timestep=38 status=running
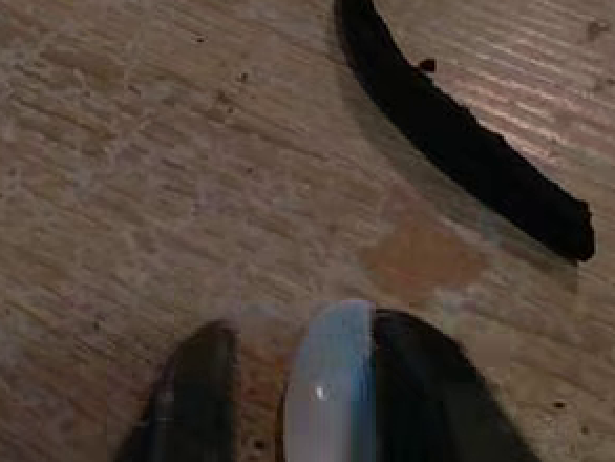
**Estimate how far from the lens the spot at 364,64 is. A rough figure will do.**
139 mm

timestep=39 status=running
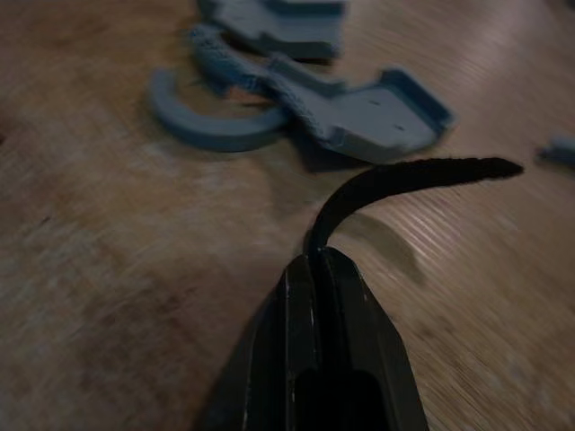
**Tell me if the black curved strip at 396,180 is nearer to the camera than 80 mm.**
no

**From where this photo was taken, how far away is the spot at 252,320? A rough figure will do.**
93 mm

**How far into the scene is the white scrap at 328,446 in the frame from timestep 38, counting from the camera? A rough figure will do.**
100 mm

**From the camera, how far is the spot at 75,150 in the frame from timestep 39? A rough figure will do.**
120 mm

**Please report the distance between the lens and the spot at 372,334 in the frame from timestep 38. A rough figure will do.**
108 mm

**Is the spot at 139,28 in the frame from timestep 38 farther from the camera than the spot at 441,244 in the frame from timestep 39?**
yes

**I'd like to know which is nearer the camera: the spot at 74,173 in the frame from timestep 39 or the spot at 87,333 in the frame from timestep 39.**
the spot at 87,333 in the frame from timestep 39

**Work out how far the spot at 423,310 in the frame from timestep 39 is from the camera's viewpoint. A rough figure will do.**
106 mm

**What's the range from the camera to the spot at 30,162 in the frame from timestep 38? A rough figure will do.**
128 mm

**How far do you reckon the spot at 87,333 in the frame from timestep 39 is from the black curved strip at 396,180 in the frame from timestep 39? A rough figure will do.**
105 mm

